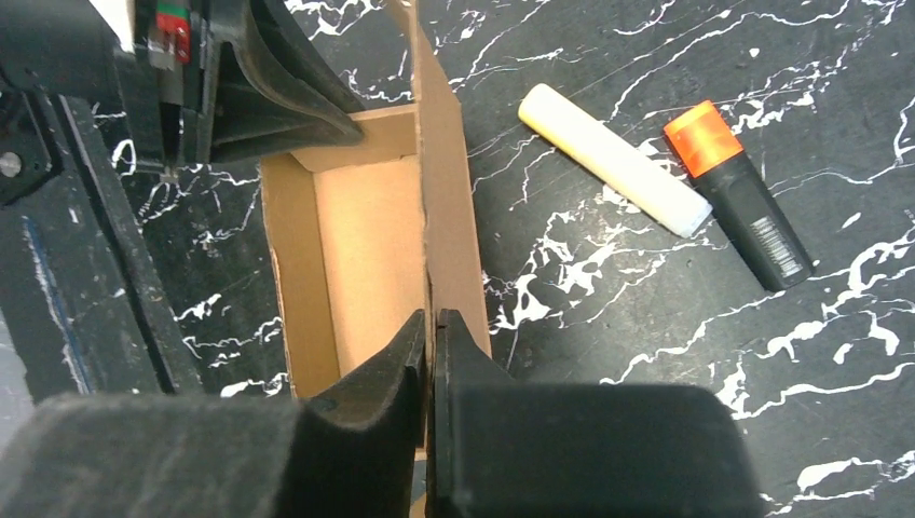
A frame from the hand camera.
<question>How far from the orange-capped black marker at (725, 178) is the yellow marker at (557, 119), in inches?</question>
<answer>Straight line: 3.7 in.</answer>
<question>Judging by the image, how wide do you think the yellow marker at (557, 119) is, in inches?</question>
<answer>That'd be about 0.9 in.</answer>
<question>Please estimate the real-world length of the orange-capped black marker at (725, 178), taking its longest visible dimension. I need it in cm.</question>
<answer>That's around 10.5 cm.</answer>
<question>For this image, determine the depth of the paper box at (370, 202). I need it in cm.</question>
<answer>About 28.3 cm.</answer>
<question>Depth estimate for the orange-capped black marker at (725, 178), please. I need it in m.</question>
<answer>0.242 m or so.</answer>
